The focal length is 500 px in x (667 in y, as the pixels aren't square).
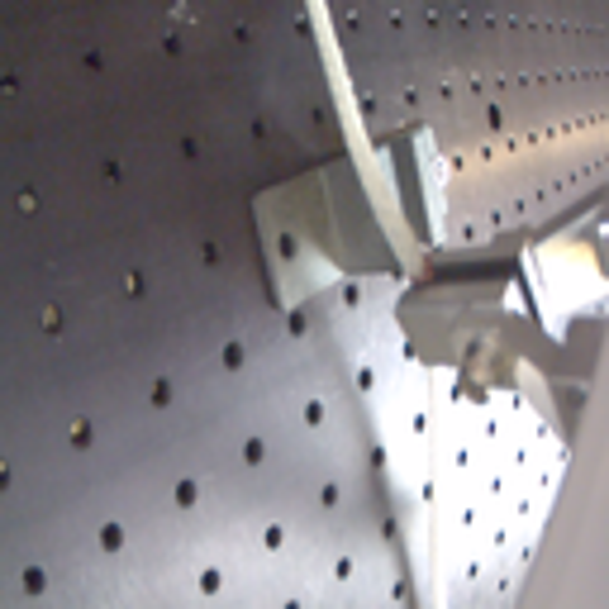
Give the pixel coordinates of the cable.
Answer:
[359,145]

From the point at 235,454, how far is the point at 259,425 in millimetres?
11

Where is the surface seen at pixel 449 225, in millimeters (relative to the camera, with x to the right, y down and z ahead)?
(60, -27, 209)

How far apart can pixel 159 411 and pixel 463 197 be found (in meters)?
0.15

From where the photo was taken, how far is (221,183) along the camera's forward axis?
0.487 ft

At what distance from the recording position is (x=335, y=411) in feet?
0.58

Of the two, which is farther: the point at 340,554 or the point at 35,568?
the point at 340,554

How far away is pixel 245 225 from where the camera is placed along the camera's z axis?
154 millimetres

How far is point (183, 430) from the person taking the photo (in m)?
0.14

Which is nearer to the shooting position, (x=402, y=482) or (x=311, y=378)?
(x=311, y=378)

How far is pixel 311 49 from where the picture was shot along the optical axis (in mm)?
165

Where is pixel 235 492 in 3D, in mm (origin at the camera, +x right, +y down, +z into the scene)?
(-23, 44, 154)

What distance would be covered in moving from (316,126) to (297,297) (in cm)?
4.5

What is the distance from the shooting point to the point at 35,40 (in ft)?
0.38

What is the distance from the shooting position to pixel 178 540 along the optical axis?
5.64 inches

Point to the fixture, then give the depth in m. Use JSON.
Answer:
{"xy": [321, 225], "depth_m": 0.167}

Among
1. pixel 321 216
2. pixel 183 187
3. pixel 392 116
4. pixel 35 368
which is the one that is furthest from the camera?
pixel 392 116

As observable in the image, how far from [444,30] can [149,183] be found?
144 millimetres

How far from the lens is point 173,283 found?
14.1 centimetres
